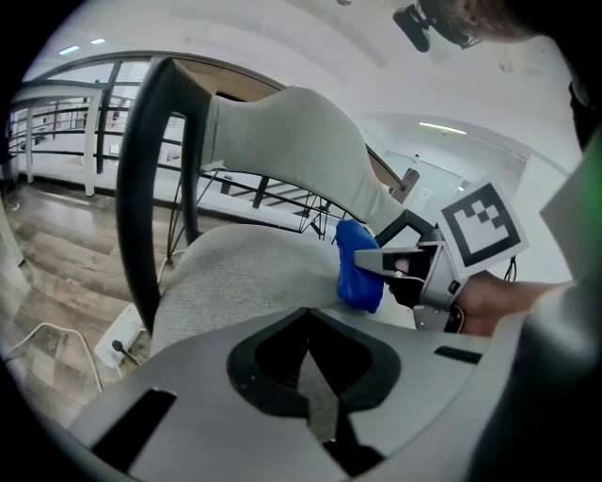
sensor-to-seat seen at (245, 281) distance: 6.3 inches
shallower of the cloth seen at (357, 267) and the surface at (221, 281): the surface at (221, 281)
farther one between the surface at (428, 179) and the surface at (305, 107): the surface at (428, 179)
